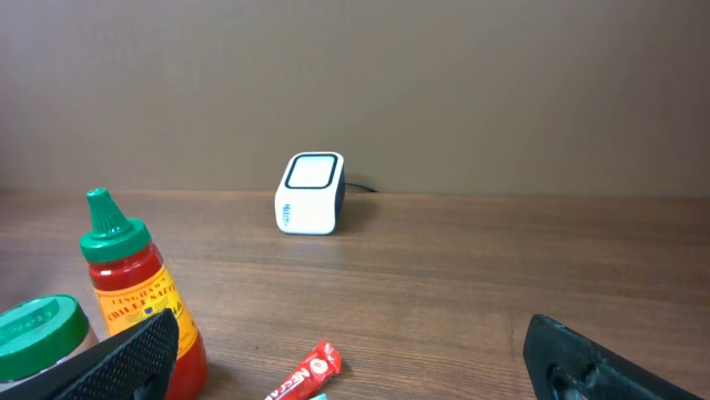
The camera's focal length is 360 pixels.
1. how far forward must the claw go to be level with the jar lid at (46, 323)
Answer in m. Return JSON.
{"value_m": 0.130}
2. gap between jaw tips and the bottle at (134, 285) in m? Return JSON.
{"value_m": 0.207}
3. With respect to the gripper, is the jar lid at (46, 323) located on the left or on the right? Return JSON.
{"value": "left"}
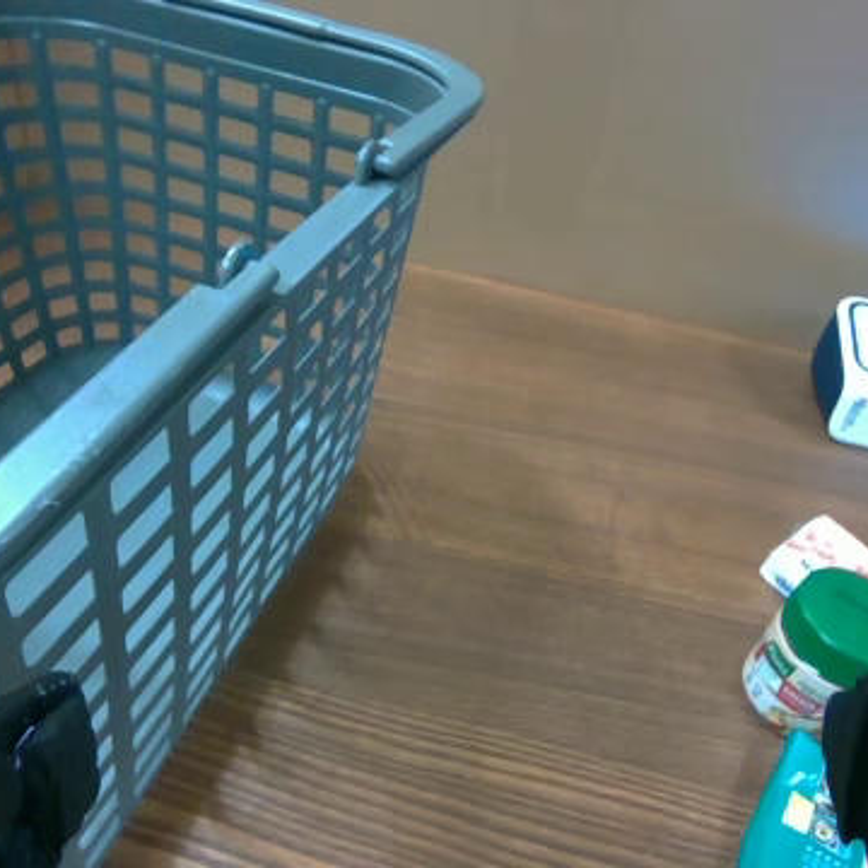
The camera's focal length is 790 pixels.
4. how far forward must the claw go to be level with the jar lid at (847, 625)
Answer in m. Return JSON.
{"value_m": 0.260}
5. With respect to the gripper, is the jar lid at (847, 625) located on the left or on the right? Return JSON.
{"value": "right"}
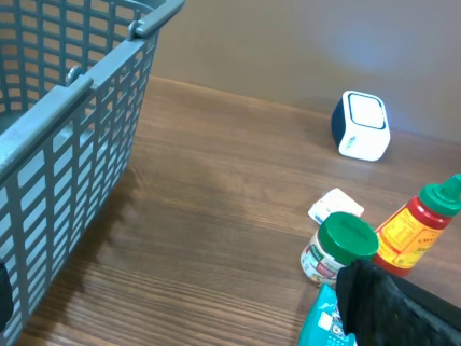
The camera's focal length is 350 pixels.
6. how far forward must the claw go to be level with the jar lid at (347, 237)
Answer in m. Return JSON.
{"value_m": 0.260}
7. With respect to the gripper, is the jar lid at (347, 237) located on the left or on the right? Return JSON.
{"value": "right"}
